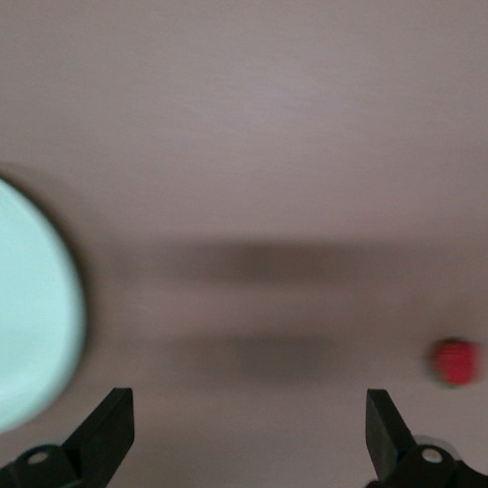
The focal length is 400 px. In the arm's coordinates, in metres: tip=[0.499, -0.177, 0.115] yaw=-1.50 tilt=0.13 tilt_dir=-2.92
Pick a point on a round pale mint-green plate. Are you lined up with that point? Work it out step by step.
Round pale mint-green plate: at (15, 304)
Where the gripper would land: (257, 298)
Gap right in the picture ≈ -0.171 m
Gap up in the picture ≈ 0.000 m
Picture right, in the arm's axes = (cos(yaw), sin(yaw)) = (cos(-1.50), sin(-1.50)) = (0.071, -0.997)
Picture up, in the arm's axes = (-sin(yaw), cos(yaw)) = (0.997, 0.071)
Move = gap right × picture right + gap up × picture up = -0.171 × (0.071, -0.997) + 0.000 × (0.997, 0.071) = (-0.012, 0.170) m
Target = tip + move = (0.499, -0.177) + (-0.012, 0.170) = (0.487, -0.007) m
Length of the move = √((-0.012)² + 0.170²) = 0.170 m
Lined up (within 0.02 m)? 0.170 ≥ 0.02, so no
